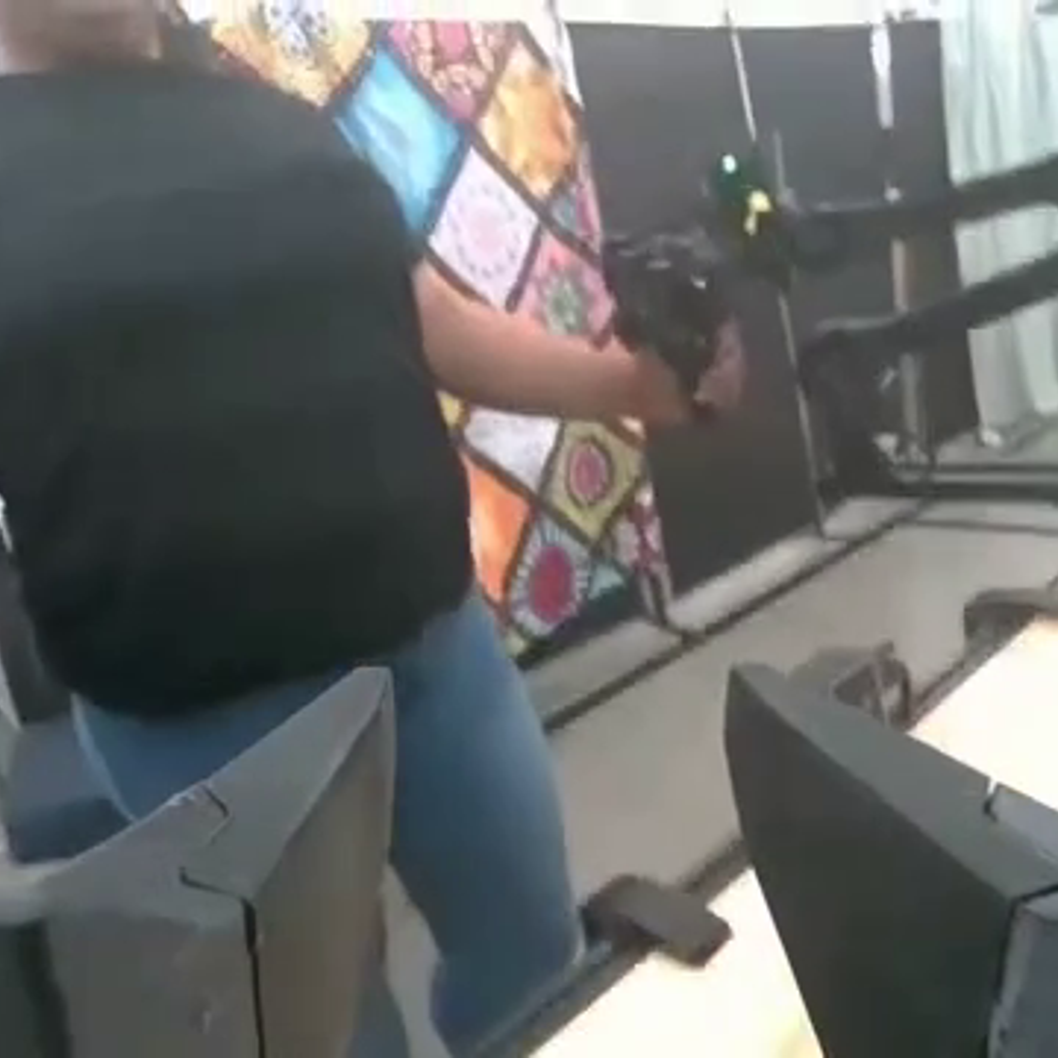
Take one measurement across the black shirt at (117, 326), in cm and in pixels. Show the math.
Real span ~ 45.5 cm
Endpoints: (64, 75), (199, 708)
Span in the image = sqrt((199 - 64)**2 + (708 - 75)**2) = 647 px
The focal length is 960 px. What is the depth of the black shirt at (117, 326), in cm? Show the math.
Distance from the camera = focal length * real span / span in the image = 960 * 45.5 / 647 = 67.5 cm
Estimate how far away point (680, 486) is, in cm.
291.0
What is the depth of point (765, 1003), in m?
0.34
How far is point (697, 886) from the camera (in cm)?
40.4
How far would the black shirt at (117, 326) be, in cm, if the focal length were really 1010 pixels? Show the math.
Distance from the camera = focal length * real span / span in the image = 1010 * 45.5 / 647 = 71.0 cm
